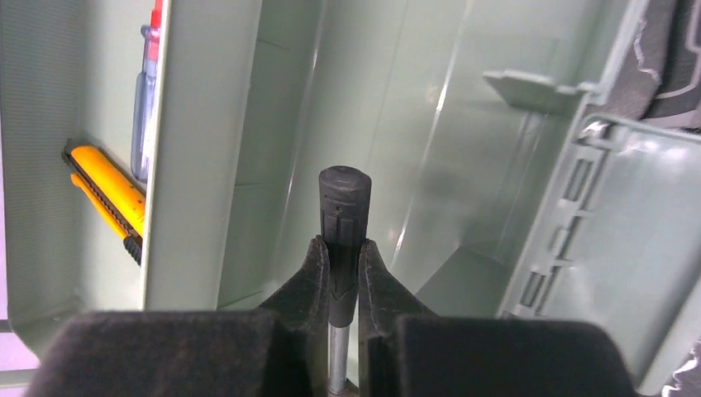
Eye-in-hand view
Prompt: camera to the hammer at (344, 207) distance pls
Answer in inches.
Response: 4.9 inches

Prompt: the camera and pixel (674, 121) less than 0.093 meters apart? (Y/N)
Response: N

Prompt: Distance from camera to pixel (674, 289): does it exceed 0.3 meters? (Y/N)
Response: N

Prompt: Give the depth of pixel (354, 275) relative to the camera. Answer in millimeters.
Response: 138 millimeters

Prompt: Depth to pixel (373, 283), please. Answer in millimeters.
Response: 97 millimeters

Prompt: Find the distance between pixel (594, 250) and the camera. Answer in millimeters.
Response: 130 millimeters

